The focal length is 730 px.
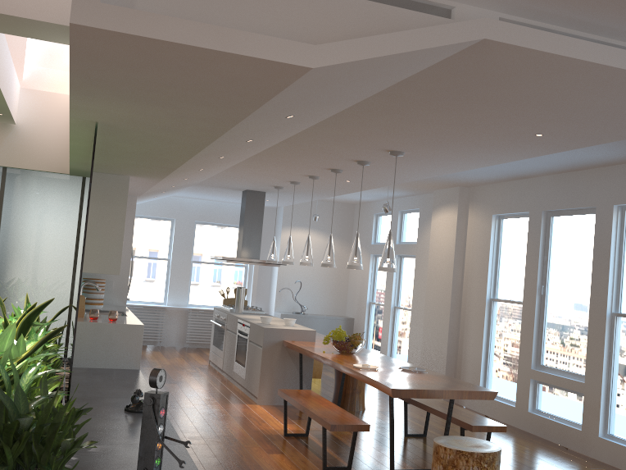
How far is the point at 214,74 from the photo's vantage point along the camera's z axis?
9.85 feet

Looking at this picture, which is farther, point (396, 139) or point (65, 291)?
point (65, 291)

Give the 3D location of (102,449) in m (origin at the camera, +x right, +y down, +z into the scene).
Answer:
(-1.21, 1.23, 4.22)

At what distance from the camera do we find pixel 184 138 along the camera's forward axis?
467cm

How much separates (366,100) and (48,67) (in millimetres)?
4764

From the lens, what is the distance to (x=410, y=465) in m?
5.83

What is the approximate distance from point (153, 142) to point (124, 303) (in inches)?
202

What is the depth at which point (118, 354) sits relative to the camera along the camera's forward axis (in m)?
7.20

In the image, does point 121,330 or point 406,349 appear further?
point 406,349

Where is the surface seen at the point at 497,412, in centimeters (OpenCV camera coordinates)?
(208, 200, 810)

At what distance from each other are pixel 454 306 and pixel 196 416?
366cm

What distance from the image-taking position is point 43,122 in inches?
298

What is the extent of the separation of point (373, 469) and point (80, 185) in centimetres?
430

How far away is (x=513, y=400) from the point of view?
314 inches

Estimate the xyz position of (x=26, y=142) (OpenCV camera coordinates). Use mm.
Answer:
(-2916, -944, 7516)

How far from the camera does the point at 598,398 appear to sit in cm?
659

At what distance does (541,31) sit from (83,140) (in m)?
3.34

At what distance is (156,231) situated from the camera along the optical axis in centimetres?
1249

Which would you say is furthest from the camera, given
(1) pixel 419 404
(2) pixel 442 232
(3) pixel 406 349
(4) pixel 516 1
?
(3) pixel 406 349

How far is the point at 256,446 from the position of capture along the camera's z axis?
19.9ft

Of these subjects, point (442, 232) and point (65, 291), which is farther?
point (442, 232)

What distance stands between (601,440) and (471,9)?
479cm

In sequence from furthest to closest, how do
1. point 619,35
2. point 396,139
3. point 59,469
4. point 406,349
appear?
point 406,349
point 396,139
point 59,469
point 619,35
